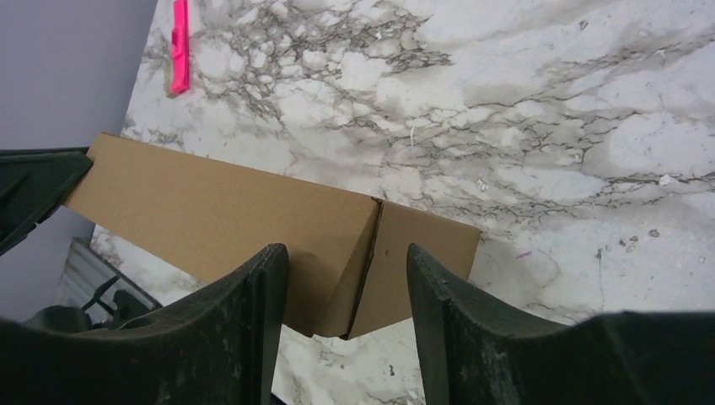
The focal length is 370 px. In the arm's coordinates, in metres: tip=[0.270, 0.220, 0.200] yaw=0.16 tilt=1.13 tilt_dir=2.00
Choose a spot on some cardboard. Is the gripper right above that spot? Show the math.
Cardboard: at (200, 208)
Where the gripper would land: (346, 251)
Error right in the picture ~ -0.090 m
Error up in the picture ~ 0.026 m
Picture right, in the arm's axes = (cos(yaw), sin(yaw)) = (cos(0.16), sin(0.16)) = (0.987, 0.159)
Picture up, in the arm's axes = (-sin(yaw), cos(yaw)) = (-0.159, 0.987)
Move = error right * picture right + error up * picture up = -0.090 * (0.987, 0.159) + 0.026 * (-0.159, 0.987) = (-0.093, 0.011) m
Goal = tip + move = (0.270, 0.220) + (-0.093, 0.011) = (0.177, 0.231) m
Length of the move = sqrt((-0.093)**2 + 0.011**2) = 0.094 m
Lined up (within 0.02 m)? 0.094 >= 0.02, so no
